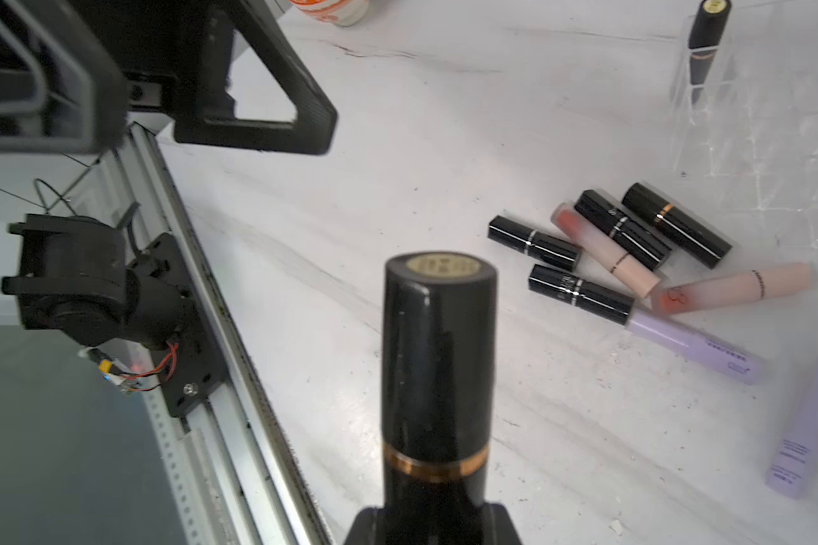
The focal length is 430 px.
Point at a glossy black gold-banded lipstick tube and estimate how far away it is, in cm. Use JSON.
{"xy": [445, 450], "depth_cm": 7.3}
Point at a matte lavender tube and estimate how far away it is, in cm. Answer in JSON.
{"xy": [790, 472], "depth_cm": 26.3}
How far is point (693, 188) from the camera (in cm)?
33.4
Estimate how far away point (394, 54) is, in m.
0.480
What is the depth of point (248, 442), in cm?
39.6
